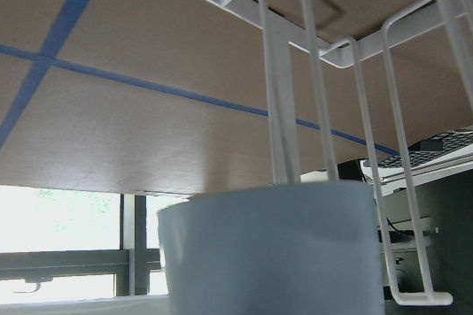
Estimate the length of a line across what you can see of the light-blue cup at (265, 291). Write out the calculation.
Actual span ≈ 5.5 cm
Endpoints: (170, 298), (381, 283)
Span in pixels = √((381 − 170)² + (298 − 283)²) = 212 px
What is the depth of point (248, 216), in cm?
9.2
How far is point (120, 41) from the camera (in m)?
0.24
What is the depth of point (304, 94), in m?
0.34
